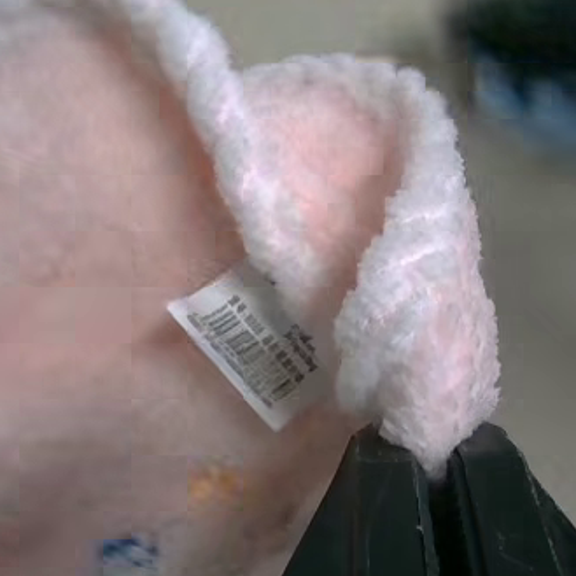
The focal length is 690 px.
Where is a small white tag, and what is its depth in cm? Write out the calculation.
Location: (245, 345)
Opposite edges: (208, 284), (311, 404)
Size in pixels = √((311 − 208)² + (404 − 284)²) = 158 px
Actual size ≈ 2.6 cm
Depth = focal length × actual size / size in pixels = 690 × 2.6 / 158 = 11.4 cm
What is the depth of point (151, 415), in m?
0.13
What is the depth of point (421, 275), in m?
0.08
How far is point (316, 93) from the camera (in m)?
0.10
